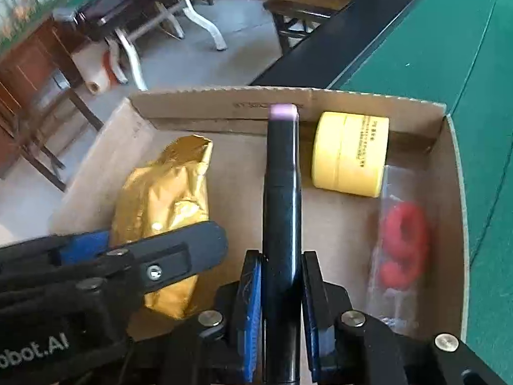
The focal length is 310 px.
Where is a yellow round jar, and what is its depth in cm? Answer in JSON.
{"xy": [351, 153], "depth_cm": 13.8}
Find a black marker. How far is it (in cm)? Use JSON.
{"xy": [281, 220], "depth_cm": 11.3}
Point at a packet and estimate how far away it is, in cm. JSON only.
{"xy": [165, 210], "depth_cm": 11.7}
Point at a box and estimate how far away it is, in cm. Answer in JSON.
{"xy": [454, 181], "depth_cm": 12.8}
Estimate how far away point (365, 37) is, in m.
0.254
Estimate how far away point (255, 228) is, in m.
0.162
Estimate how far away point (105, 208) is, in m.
0.173
